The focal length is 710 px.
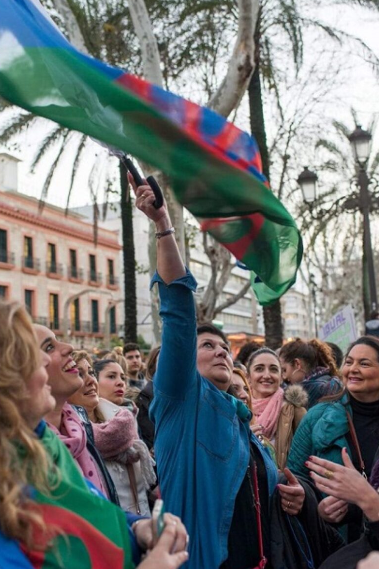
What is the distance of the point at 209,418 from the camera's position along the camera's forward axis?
303cm

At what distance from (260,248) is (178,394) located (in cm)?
127

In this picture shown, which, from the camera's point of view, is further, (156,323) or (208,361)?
(156,323)

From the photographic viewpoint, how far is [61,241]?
160 feet

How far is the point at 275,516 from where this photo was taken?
3.11 metres

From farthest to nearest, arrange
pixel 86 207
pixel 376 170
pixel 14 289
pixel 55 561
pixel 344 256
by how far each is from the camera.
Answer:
pixel 86 207 > pixel 14 289 > pixel 344 256 > pixel 376 170 > pixel 55 561

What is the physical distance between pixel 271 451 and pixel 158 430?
0.83m

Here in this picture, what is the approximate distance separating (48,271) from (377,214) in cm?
2916

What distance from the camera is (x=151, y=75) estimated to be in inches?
355

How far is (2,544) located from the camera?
5.59 feet

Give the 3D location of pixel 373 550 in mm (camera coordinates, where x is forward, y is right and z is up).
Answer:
(2781, 709, -1025)

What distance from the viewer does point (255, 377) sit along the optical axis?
5.72 meters

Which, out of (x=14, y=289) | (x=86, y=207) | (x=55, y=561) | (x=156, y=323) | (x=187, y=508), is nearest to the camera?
(x=55, y=561)

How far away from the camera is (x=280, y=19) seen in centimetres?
1447

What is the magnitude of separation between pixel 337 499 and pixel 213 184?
5.49 feet

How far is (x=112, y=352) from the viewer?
25.5ft

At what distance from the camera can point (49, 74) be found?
358cm

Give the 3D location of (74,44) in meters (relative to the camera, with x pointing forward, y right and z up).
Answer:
(9.33, -1.54, 3.21)

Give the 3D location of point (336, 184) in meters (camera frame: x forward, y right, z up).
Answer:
(25.69, 5.33, 3.62)

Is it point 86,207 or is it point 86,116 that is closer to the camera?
point 86,116

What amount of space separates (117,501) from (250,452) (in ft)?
3.08

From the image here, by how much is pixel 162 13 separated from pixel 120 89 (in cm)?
1180

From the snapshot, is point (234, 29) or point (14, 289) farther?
point (14, 289)
